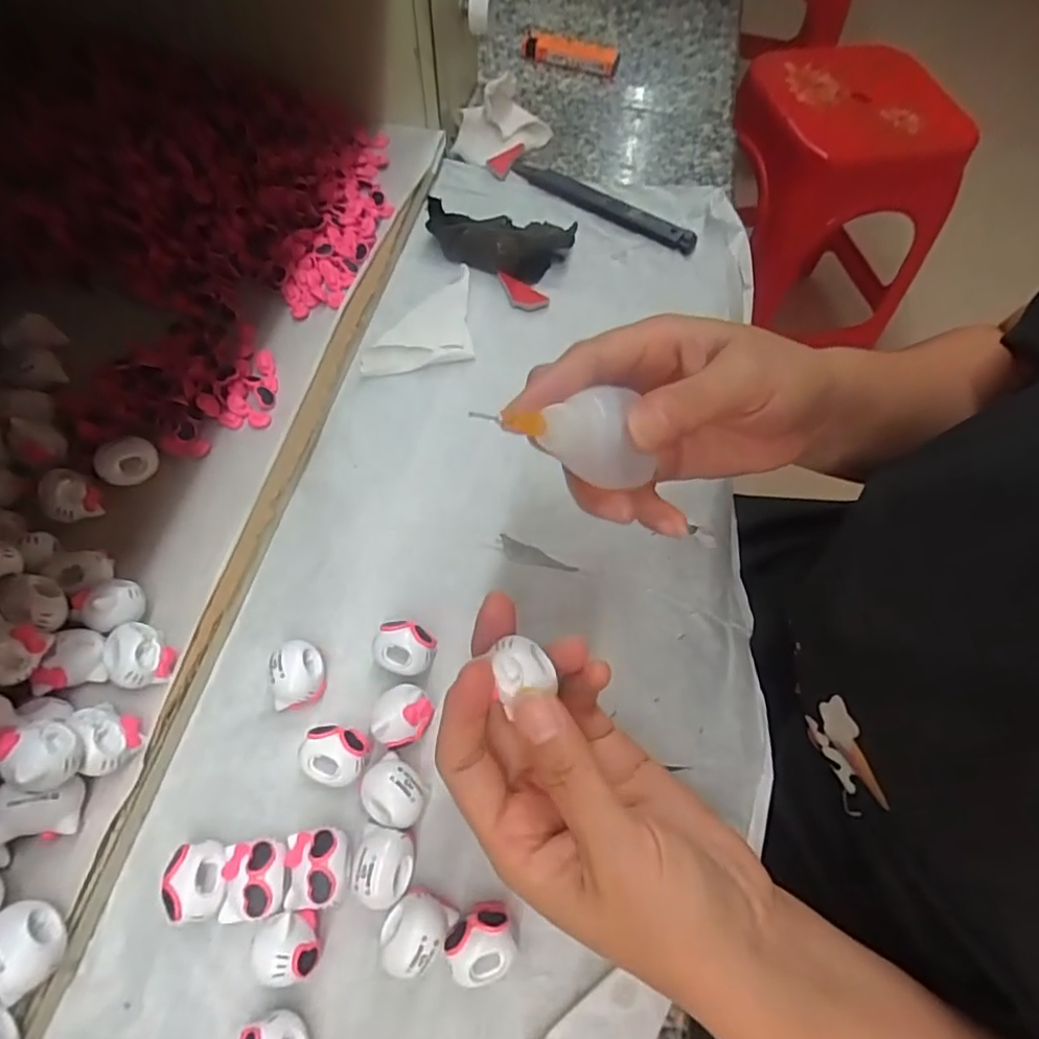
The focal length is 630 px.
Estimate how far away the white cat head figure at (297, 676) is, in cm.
25.9
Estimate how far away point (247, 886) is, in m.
0.21
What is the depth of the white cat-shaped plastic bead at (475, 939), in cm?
21.9
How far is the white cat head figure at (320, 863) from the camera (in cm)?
22.6
